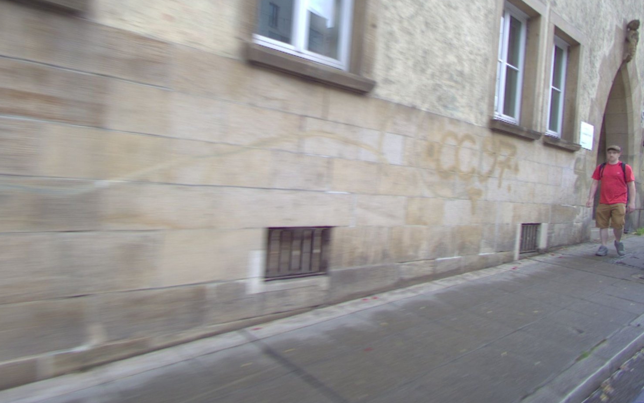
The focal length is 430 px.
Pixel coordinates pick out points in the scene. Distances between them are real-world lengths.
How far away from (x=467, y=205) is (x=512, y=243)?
141 cm

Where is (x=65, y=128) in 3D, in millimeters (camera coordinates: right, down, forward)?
(-1513, -412, 2483)

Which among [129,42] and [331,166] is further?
[331,166]

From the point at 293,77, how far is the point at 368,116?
95cm

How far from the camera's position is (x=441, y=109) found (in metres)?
4.96

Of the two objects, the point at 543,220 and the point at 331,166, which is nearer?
the point at 331,166

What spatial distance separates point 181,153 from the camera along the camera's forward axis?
297cm

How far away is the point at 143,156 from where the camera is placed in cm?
281

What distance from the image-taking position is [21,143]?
2354mm

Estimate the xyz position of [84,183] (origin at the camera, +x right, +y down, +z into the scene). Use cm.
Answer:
(-144, -11, 258)

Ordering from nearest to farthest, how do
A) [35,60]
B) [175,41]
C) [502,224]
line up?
[35,60]
[175,41]
[502,224]

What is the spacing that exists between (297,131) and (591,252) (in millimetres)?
6190

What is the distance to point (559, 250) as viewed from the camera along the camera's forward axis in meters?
7.49

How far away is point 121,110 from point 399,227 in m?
2.99

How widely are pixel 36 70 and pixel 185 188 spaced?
1.11 meters

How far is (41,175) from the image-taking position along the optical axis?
2.43 m

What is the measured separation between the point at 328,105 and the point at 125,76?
5.76 feet

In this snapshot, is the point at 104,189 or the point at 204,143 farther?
the point at 204,143

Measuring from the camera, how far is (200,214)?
311 centimetres

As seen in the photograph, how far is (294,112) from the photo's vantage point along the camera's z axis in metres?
3.59

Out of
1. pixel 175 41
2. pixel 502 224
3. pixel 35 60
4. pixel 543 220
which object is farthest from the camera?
pixel 543 220

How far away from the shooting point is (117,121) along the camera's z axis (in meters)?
2.67

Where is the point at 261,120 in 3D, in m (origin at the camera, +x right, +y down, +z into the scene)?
(-0.48, -0.62, 3.38)
